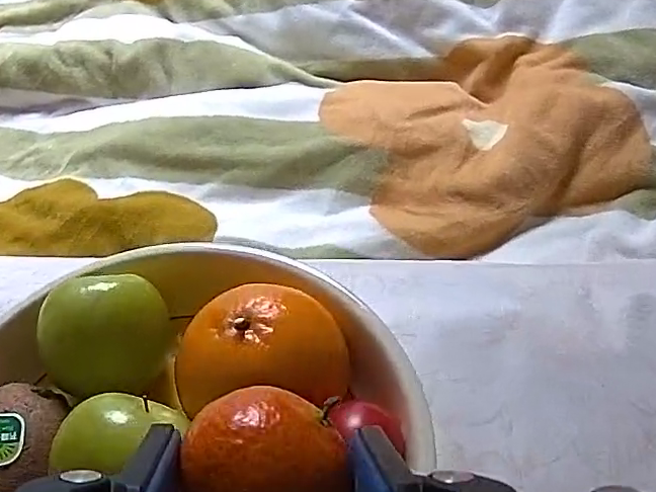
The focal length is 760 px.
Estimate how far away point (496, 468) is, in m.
0.261
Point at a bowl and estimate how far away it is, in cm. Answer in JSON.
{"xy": [189, 275], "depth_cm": 31.3}
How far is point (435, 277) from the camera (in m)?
0.332
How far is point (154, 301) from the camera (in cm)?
28.9
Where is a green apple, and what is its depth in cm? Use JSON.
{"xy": [99, 325], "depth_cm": 28.1}
